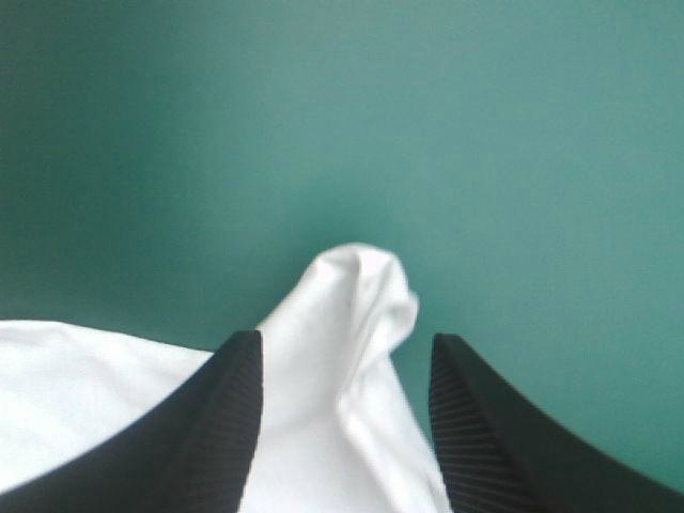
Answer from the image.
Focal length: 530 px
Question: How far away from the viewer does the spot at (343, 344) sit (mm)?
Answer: about 208 millimeters

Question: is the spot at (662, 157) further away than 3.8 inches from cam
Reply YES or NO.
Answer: YES

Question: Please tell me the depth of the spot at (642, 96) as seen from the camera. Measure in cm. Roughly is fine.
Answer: about 21 centimeters

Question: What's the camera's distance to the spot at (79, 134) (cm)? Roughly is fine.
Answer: about 21 centimeters

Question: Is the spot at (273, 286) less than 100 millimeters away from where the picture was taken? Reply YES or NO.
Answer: NO

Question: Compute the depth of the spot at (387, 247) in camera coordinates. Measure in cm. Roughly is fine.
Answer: about 21 centimeters

